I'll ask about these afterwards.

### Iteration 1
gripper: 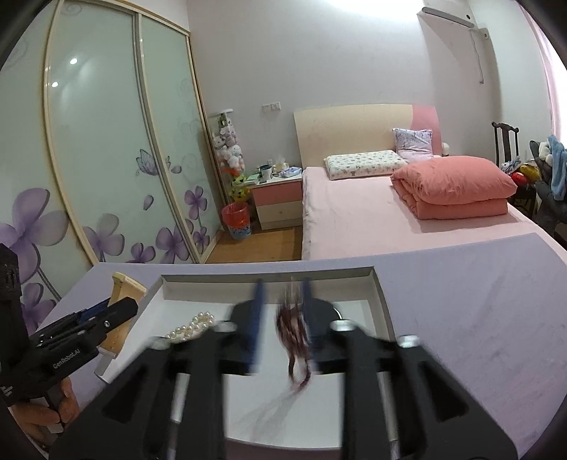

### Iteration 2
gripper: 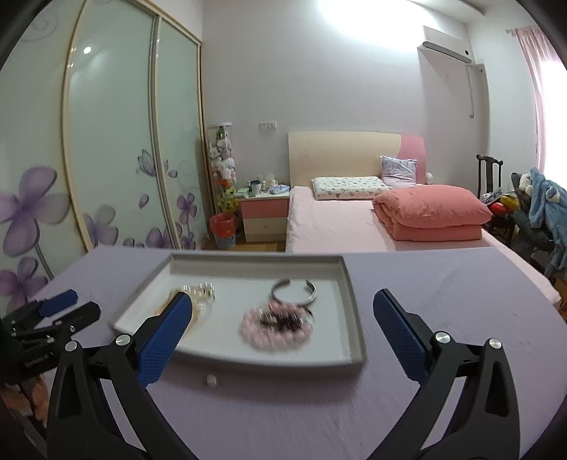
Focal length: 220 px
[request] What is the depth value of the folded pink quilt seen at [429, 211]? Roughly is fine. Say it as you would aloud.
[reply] Ninety-six centimetres
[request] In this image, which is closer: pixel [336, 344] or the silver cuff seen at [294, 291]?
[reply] Pixel [336, 344]
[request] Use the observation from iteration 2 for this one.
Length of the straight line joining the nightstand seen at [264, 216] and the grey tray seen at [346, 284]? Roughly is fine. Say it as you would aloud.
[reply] One hundred seventy-five centimetres
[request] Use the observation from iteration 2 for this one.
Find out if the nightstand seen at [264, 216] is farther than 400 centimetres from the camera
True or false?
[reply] False
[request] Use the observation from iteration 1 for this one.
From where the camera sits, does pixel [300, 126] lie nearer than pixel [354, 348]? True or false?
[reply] False
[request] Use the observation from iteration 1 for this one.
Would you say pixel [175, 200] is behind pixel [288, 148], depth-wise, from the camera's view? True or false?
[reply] False
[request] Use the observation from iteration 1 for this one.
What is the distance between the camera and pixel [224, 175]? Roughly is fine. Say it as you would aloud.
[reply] Two hundred nine centimetres
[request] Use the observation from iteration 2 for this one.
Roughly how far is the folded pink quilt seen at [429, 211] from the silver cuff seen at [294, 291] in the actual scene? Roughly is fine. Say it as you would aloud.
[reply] One hundred centimetres
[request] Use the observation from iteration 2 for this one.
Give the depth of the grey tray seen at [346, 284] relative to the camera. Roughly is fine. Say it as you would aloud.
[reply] Thirty-one centimetres
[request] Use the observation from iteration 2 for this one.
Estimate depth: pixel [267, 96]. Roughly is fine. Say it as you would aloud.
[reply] One hundred ninety centimetres
